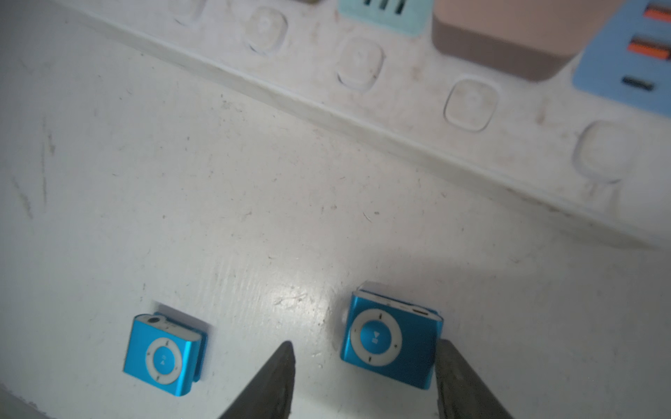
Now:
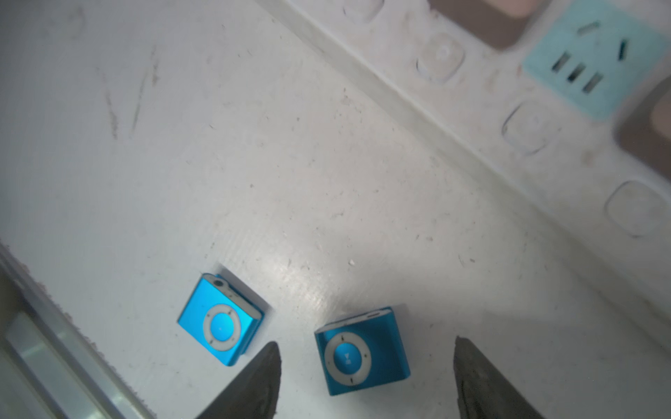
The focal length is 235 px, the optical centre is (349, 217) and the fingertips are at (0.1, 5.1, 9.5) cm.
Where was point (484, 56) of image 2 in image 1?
[304, 14]
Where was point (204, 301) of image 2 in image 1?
[141, 341]
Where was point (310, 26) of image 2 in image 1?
[158, 46]
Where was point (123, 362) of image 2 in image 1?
out of view
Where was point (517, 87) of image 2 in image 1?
[338, 31]
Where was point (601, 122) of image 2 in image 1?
[419, 35]
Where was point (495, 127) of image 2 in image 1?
[329, 76]
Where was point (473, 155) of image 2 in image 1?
[322, 110]
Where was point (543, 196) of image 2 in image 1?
[387, 124]
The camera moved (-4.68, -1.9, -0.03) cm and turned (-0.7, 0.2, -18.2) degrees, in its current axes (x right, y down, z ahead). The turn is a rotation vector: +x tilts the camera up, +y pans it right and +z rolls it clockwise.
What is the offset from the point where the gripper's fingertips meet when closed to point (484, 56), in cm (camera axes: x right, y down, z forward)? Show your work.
In image 1: (304, 14)
Lens distortion: small
Without the rotation = (304, 14) rotated by (0.7, -0.2, 18.2) degrees = (370, 5)
Disparity in x = 370 − 484 = -114 px
Pixels from centre = 370 − 349 = 21 px
Depth = (focal length × move right − pixels from centre × move ahead) / disparity = (235 × (-4.68) − 21 × (-0.03)) / (-114) = (-1099.8 − (-0.63)) / (-114) = -1099.17 / (-114) = 9.6 cm
Right of the camera ≈ 5.5 cm
Down from the camera ≈ -6.2 cm
Offset = (right, down, depth) − fingertips = (5.5, -6.2, 9.6) − (0.1, 5.1, 9.5) = (5.4, -11.3, 0.1) cm
Between the fingers? no
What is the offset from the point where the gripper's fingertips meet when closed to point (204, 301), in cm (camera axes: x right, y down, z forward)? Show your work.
In image 1: (141, 341)
Lens distortion: small
Without the rotation = (141, 341) rotated by (0.7, -0.2, 18.2) degrees = (113, 267)
Disparity in x = 113 − 204 = -91 px
Pixels from centre = 113 − 349 = -236 px
Depth = (focal length × move right − pixels from centre × move ahead) / disparity = (235 × (-4.68) − (-236) × (-0.03)) / (-91) = (-1099.8 − 7.08) / (-91) = -1106.88 / (-91) = 12.2 cm
Right of the camera ≈ -7.6 cm
Down from the camera ≈ 4.1 cm
Offset = (right, down, depth) − fingertips = (-7.6, 4.1, 12.2) − (0.1, 5.1, 9.5) = (-7.7, -1.0, 2.7) cm
Between the fingers? no
